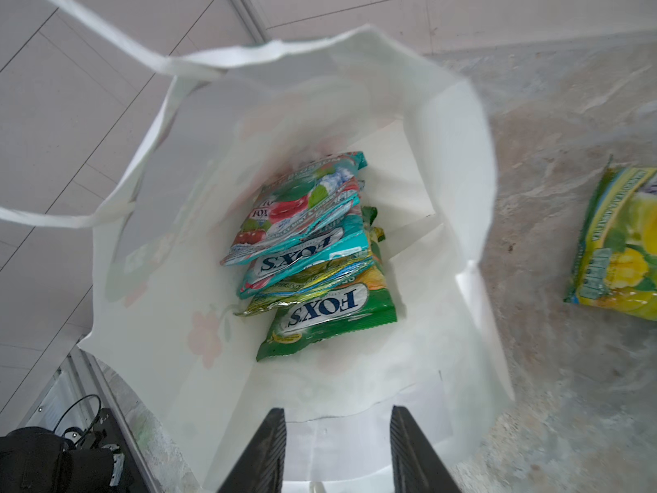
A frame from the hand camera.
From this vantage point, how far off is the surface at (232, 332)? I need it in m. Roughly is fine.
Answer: 0.24 metres
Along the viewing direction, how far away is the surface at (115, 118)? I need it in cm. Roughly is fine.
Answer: 54 centimetres
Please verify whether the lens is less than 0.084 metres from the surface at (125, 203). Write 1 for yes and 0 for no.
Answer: 0
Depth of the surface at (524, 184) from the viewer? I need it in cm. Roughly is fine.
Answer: 30 centimetres
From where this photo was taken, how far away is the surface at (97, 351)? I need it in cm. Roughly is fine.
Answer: 13 centimetres
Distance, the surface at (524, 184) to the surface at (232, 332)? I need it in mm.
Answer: 336 millimetres
